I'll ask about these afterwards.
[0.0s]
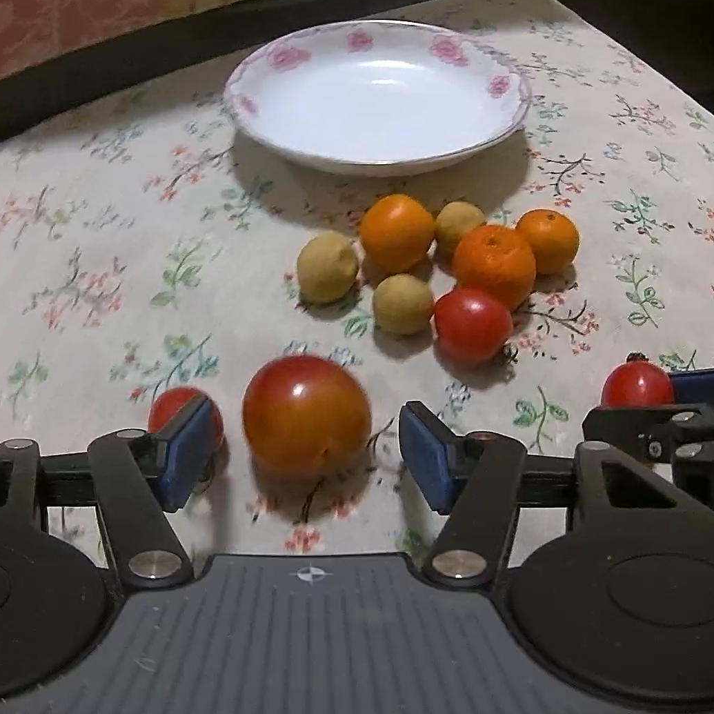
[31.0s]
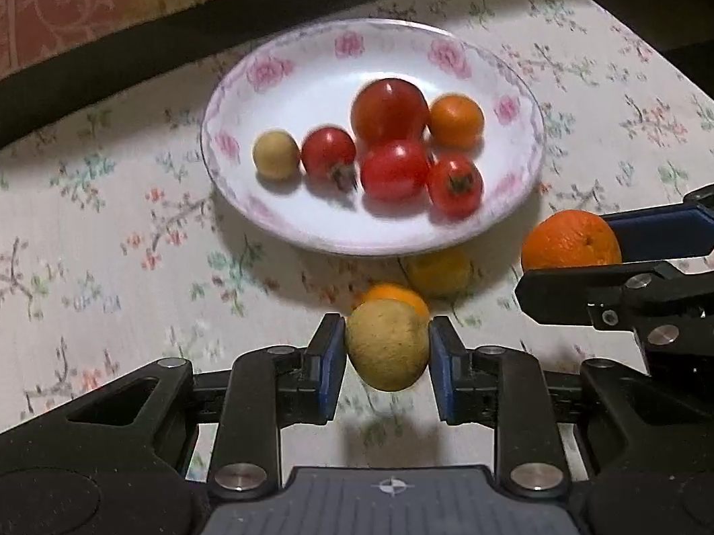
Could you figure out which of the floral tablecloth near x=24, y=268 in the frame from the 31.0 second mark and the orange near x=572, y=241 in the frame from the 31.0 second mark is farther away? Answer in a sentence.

Comparing the orange near x=572, y=241 in the frame from the 31.0 second mark and the floral tablecloth near x=24, y=268 in the frame from the 31.0 second mark, the more distant object is the floral tablecloth.

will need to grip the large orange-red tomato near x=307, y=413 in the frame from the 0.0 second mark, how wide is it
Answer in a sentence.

The physical width of the large orange-red tomato near x=307, y=413 in the frame from the 0.0 second mark comes out to 4.2 cm.

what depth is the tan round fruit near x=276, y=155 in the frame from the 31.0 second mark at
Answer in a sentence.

The camera is separated from the tan round fruit near x=276, y=155 in the frame from the 31.0 second mark by 24.9 cm.

